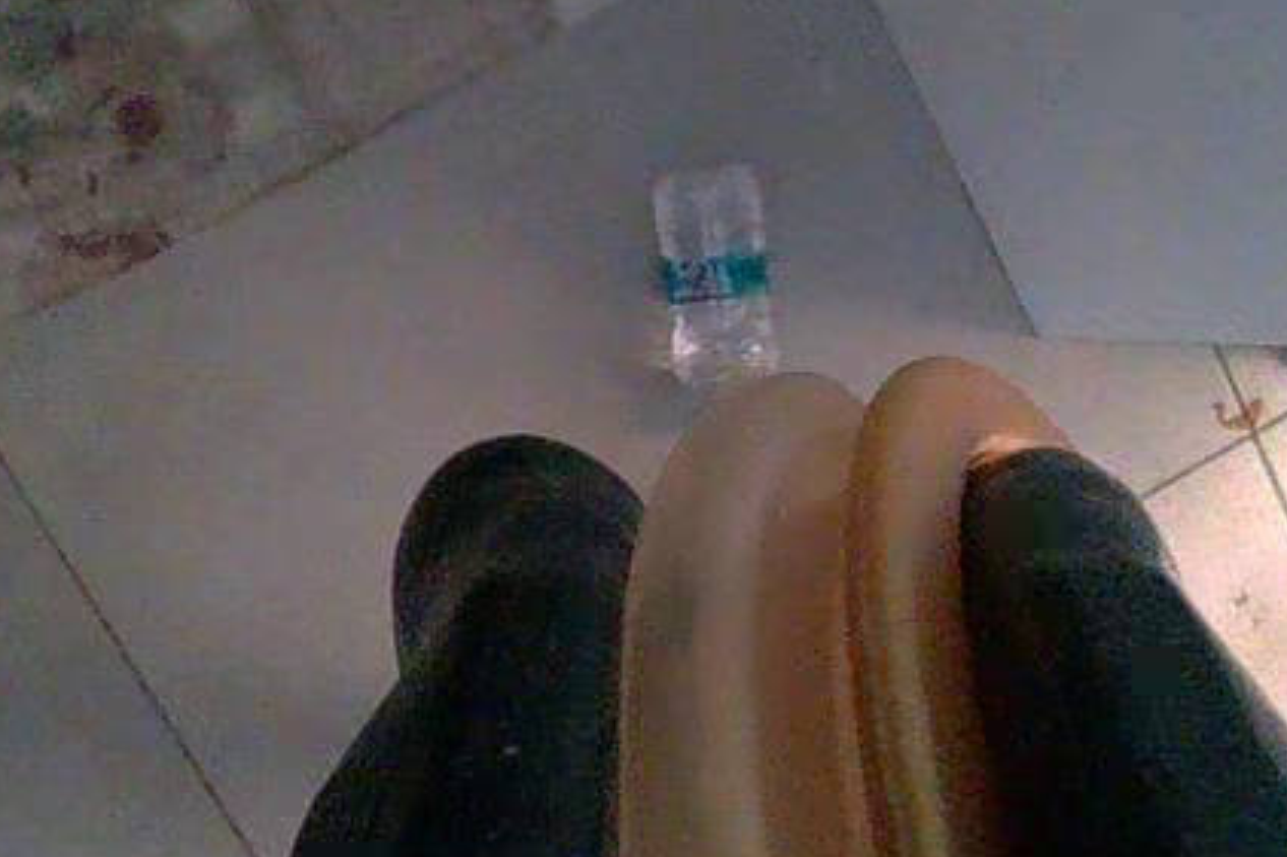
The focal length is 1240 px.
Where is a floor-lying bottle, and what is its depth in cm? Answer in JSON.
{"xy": [718, 272], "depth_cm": 63.1}
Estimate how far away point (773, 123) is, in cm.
65.3
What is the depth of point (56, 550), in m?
0.638
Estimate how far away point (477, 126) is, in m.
0.640
